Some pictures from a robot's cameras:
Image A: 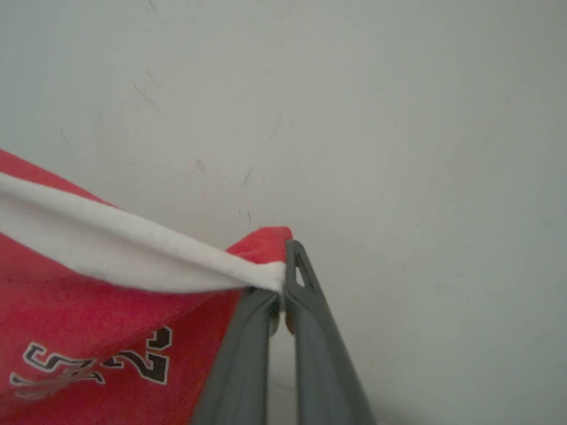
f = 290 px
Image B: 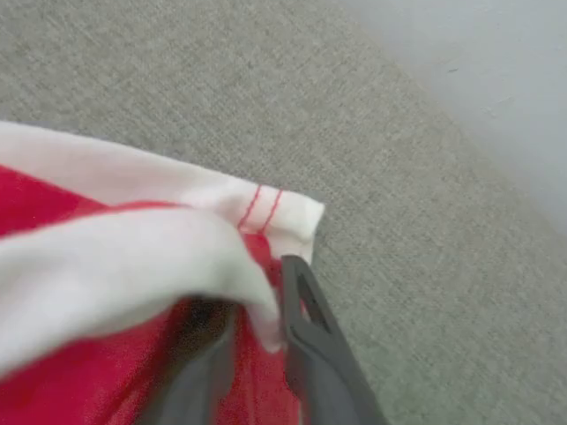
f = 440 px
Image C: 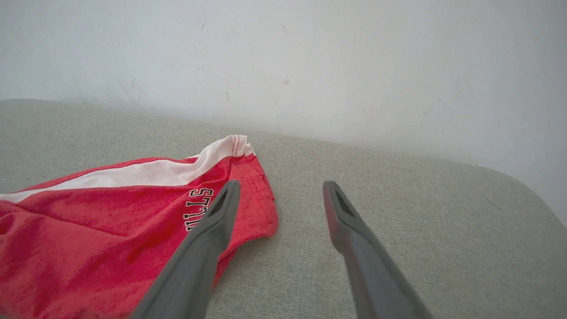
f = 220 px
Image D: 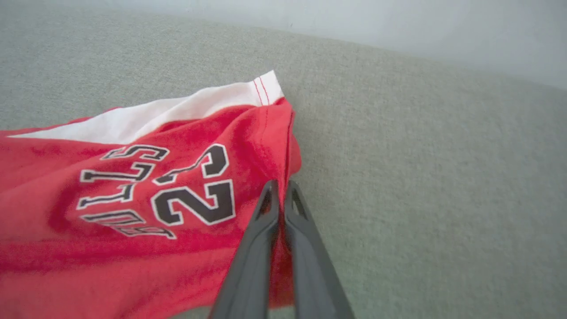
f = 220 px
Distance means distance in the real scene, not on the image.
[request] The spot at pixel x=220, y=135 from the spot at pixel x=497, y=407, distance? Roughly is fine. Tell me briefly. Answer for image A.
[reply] About 0.57 m, straight-line.
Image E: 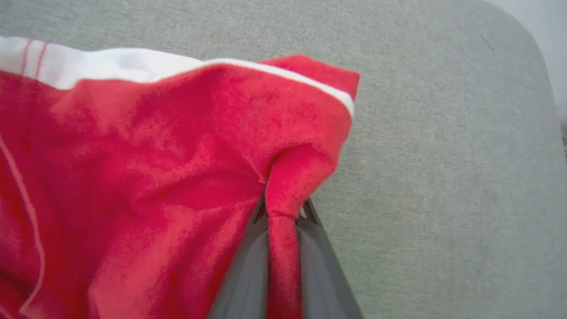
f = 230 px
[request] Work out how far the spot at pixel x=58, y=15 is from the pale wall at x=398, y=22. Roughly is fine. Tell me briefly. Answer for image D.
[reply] About 0.47 m.
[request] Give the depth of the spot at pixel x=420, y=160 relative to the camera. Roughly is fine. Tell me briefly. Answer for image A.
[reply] 0.32 m or so.
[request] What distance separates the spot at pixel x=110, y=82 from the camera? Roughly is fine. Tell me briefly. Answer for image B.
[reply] About 0.10 m from the camera.
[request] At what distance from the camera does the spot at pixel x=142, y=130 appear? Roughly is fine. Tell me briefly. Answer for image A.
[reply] Around 0.39 m.
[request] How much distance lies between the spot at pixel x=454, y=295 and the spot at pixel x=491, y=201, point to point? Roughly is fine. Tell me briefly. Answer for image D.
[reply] 0.06 m or so.
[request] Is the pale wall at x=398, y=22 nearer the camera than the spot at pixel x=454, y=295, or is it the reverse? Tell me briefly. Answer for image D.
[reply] The spot at pixel x=454, y=295, it seems.
